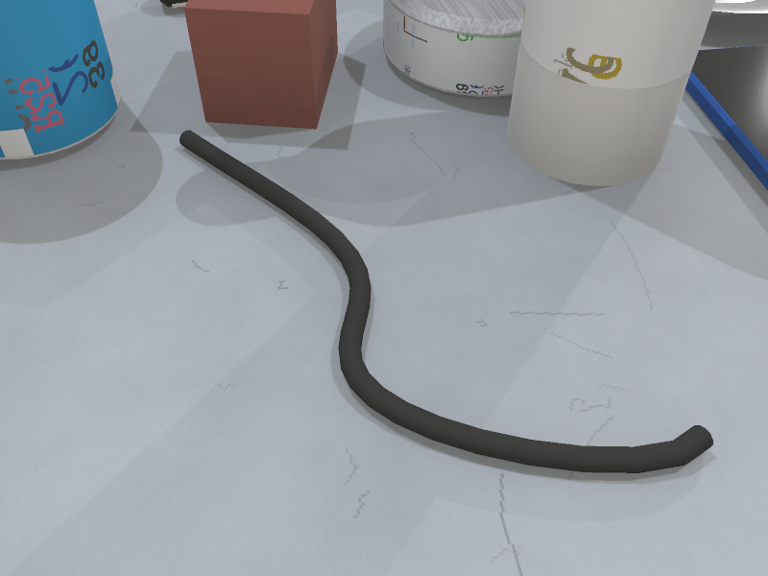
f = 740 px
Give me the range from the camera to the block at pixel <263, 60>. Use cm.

27.3 cm.

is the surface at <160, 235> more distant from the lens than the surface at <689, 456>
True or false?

True.

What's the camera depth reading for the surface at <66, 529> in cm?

17.8 cm.

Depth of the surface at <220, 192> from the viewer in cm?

26.5 cm.

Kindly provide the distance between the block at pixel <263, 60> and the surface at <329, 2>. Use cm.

4.8 cm.

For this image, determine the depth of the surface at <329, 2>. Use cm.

30.1 cm.

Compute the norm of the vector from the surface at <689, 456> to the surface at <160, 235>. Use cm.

17.5 cm.

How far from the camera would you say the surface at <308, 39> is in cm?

26.6 cm.

